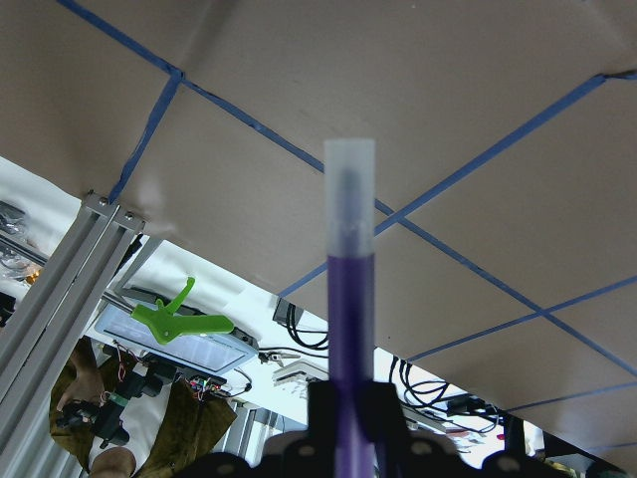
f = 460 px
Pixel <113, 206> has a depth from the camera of 0.525 meters.
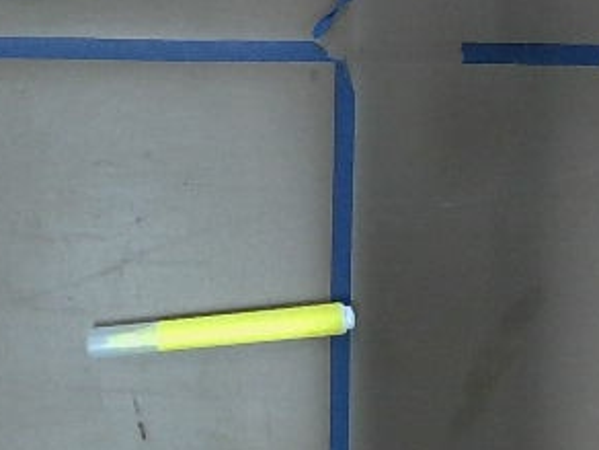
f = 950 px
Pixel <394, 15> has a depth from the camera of 0.451 meters.
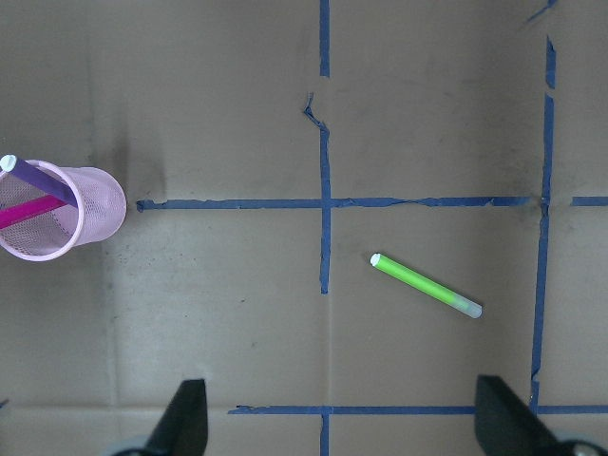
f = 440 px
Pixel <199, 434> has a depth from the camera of 0.135 meters.
